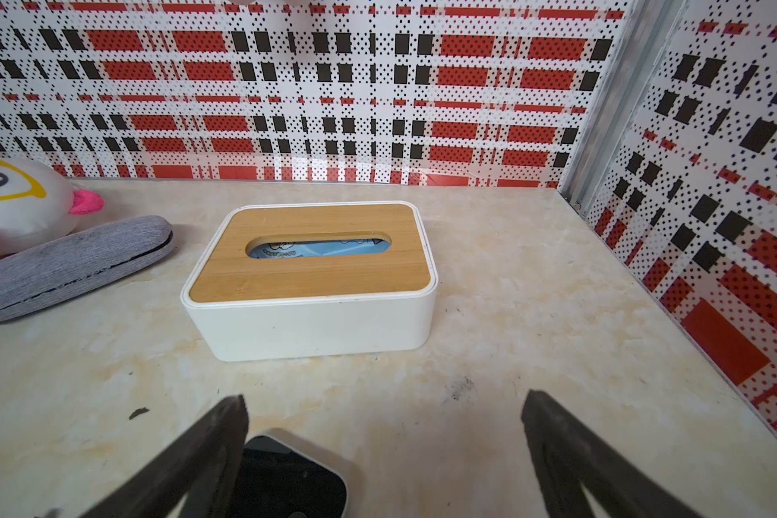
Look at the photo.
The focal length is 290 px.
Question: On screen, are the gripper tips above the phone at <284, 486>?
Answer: yes

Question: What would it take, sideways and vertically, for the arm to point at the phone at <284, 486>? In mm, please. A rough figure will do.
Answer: left by 55 / down by 94

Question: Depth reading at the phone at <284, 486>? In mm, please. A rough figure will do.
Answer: 163

